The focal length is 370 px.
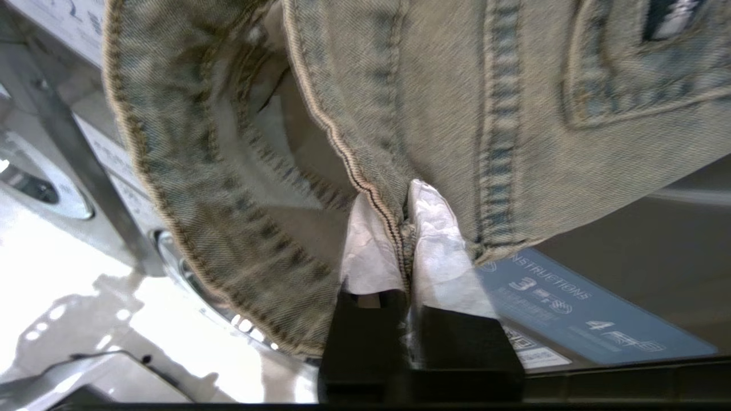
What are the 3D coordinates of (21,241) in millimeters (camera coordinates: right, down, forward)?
(-1131, 115, 1201)

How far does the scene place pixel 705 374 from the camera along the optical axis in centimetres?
29.5

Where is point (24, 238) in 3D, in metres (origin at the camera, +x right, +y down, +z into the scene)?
(-1.129, 0.105, 1.207)

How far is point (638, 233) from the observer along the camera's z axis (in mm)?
187

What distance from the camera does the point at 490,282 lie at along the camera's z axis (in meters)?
0.28

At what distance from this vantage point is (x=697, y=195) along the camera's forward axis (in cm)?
15.9

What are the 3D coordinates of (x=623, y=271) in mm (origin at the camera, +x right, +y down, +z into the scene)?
(147, 37, 211)

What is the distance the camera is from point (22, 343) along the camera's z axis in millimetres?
1089

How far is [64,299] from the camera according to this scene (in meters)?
1.17

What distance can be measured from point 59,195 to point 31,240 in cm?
51.0

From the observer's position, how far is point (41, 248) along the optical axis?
1209mm

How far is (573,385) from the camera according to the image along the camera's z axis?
39.4 centimetres

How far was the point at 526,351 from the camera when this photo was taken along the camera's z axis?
0.36 meters

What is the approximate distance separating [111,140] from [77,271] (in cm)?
106.2
